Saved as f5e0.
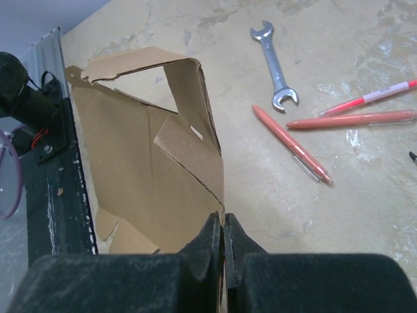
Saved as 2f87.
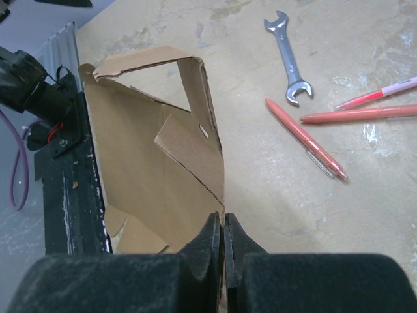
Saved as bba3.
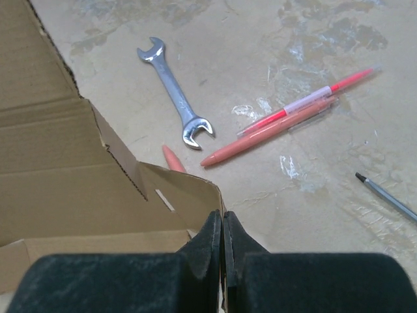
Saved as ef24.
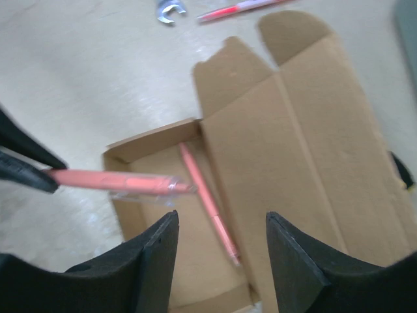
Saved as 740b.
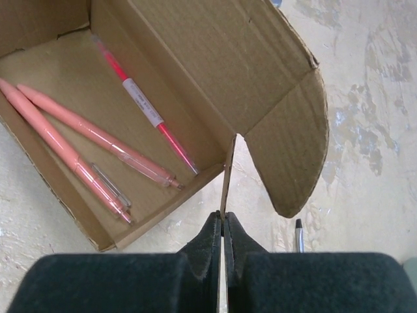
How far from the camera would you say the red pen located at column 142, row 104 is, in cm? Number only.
25.4

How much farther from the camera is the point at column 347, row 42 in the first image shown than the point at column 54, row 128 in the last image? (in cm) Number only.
14.0

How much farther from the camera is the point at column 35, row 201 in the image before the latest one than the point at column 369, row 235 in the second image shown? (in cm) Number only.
7.3

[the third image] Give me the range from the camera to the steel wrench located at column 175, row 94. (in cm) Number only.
32.4

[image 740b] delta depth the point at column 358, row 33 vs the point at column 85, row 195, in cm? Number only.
18.3

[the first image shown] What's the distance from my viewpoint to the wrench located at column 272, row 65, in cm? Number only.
39.6

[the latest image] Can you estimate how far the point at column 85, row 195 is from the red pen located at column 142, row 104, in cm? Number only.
9.0

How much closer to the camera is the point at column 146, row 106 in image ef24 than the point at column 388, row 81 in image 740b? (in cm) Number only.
6.2

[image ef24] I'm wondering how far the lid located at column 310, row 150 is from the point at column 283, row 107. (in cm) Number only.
4.1

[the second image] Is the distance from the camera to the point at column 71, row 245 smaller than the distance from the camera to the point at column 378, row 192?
No

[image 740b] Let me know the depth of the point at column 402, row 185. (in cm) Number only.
35.7

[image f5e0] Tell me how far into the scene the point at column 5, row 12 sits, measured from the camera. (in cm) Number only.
66.6

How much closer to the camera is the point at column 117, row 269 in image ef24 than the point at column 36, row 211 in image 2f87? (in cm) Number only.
41.8

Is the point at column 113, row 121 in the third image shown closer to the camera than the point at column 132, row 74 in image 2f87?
Yes

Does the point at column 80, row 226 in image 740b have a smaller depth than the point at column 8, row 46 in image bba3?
No

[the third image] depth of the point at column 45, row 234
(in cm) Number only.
27.4

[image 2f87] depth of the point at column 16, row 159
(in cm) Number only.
57.9

